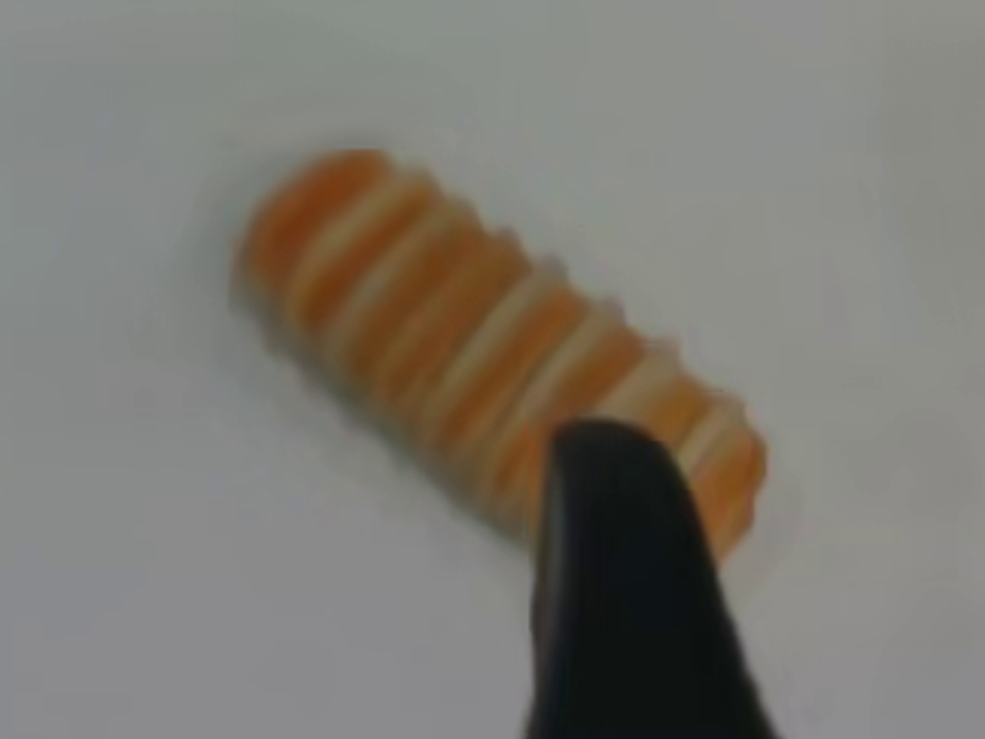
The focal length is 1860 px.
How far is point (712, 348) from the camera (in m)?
0.472
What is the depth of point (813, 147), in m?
0.512
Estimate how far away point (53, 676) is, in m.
0.413
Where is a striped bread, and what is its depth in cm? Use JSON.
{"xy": [457, 336], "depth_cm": 42.3}
